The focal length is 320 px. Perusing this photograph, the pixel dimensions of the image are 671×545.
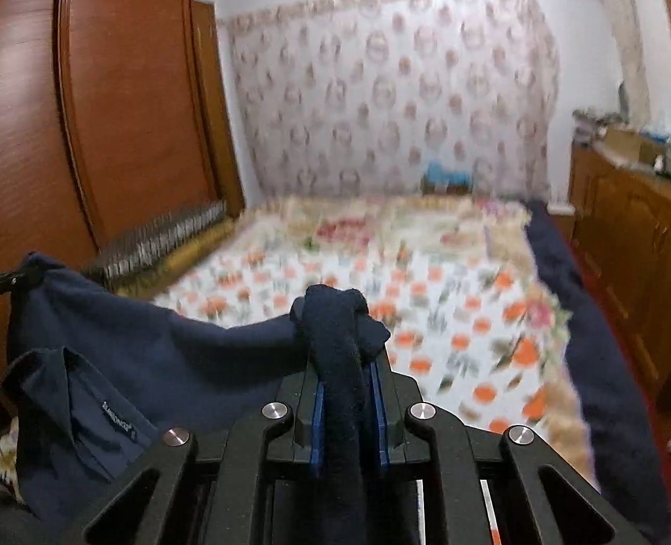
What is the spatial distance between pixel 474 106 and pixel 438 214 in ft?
3.33

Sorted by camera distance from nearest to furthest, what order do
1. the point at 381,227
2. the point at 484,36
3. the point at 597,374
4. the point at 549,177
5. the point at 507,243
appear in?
the point at 597,374 → the point at 507,243 → the point at 381,227 → the point at 484,36 → the point at 549,177

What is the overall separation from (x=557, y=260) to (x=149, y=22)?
164.0 centimetres

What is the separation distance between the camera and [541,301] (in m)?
0.67

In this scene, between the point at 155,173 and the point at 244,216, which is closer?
the point at 155,173

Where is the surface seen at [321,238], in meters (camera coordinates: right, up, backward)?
(-0.050, 0.119, -1.160)

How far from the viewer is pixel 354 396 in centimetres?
8.9

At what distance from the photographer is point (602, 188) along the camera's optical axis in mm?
1269

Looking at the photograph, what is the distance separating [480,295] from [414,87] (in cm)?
181.6

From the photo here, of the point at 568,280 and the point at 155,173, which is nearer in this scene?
the point at 568,280

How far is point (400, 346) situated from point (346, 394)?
9.86 inches

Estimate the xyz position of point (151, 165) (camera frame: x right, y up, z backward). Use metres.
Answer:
(-0.683, 0.391, -1.033)

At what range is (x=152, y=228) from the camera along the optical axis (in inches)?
21.33

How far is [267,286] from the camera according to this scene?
0.46 metres

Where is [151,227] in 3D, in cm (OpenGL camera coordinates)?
(-34.4, 8.2, -54.2)

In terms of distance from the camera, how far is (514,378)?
260 millimetres

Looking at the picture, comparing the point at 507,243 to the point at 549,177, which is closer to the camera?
the point at 507,243

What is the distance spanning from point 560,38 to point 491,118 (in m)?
0.78

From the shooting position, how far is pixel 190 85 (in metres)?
1.14

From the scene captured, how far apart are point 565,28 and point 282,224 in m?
2.08

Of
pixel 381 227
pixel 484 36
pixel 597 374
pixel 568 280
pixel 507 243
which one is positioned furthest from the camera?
pixel 484 36

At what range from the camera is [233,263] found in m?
0.55

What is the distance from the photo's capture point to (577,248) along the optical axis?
1.63 meters
